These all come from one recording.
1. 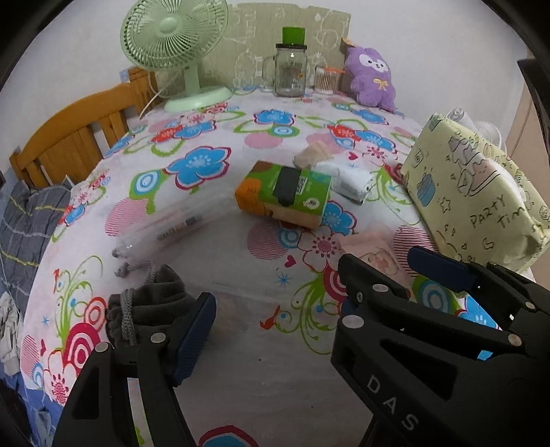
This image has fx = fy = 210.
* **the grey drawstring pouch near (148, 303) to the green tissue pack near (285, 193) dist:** 12.4 centimeters
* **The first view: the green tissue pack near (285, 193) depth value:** 16.3 centimeters
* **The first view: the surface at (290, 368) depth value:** 10.9 centimeters
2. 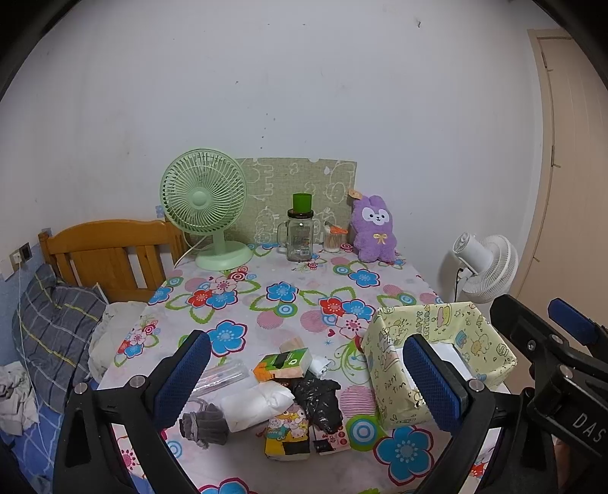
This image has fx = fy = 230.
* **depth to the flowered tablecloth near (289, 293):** 53.1 centimeters
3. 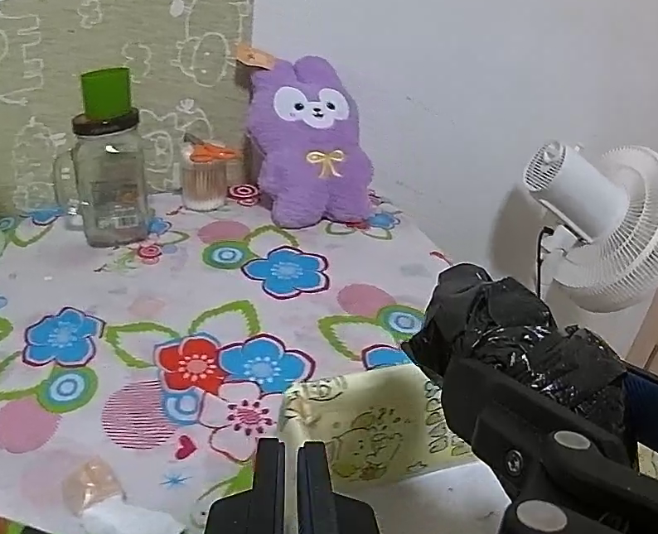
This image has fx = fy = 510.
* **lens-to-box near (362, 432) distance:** 24.3 centimeters
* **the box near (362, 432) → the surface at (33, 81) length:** 56.3 centimeters
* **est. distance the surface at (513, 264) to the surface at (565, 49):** 42.8 centimeters
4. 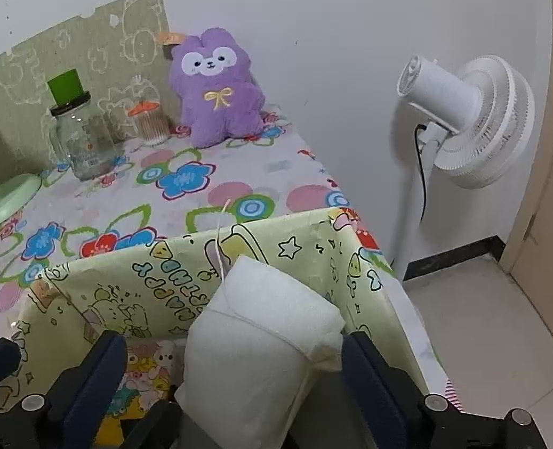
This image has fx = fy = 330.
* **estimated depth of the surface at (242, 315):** 15.5 centimeters
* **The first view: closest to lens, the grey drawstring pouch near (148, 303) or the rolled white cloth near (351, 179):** the grey drawstring pouch
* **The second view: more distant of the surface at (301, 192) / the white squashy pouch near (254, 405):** the surface at (301, 192)
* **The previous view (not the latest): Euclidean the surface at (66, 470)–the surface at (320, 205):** 39.2 centimeters
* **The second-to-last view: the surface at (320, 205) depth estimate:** 57.5 centimeters
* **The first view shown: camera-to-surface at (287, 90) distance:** 40.3 centimeters
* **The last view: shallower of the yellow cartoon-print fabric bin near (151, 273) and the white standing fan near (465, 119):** the yellow cartoon-print fabric bin
